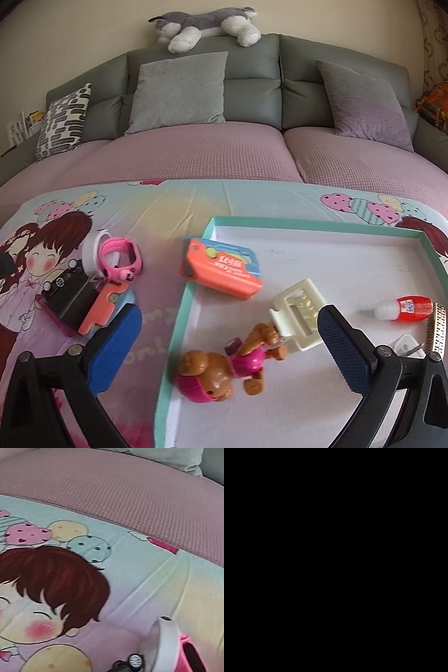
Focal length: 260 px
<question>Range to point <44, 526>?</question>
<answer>36.2cm.</answer>
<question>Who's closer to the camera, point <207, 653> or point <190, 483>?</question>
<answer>Point <207, 653>.</answer>
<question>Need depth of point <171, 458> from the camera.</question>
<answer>73.4cm.</answer>
